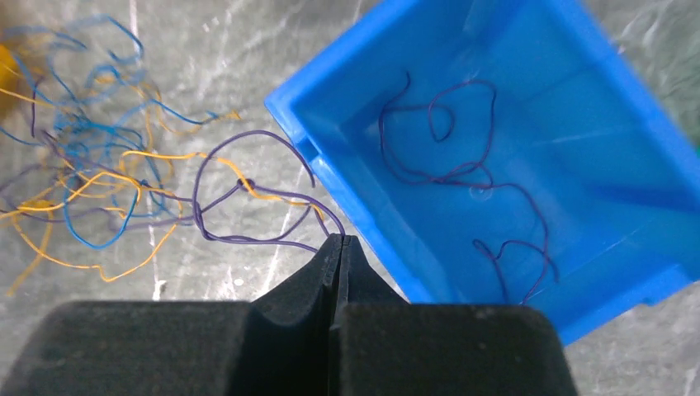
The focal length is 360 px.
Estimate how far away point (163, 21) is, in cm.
31.6
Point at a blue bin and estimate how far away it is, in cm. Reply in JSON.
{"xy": [589, 146], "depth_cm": 22.5}
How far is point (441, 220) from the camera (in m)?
0.291
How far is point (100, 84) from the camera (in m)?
0.330
